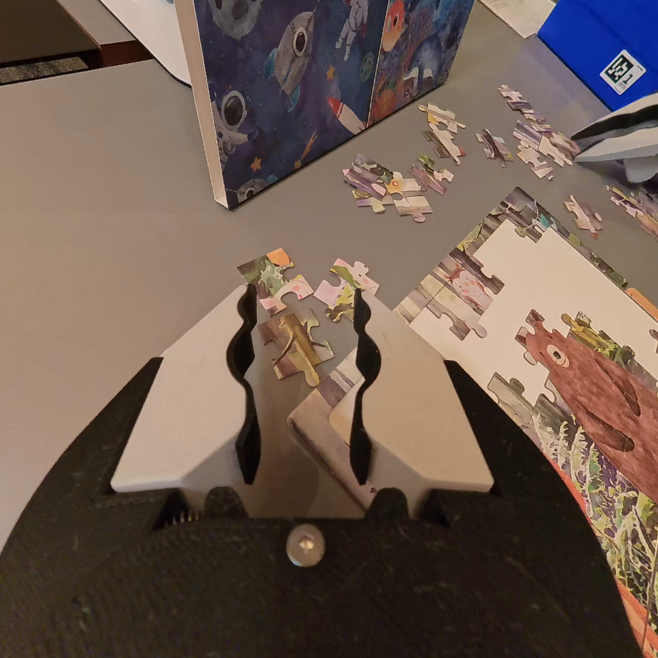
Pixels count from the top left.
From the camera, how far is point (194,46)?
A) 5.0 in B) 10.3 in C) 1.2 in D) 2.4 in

A

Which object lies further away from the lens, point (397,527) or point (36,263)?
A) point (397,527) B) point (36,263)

B

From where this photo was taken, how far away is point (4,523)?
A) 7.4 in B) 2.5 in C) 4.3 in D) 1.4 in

C

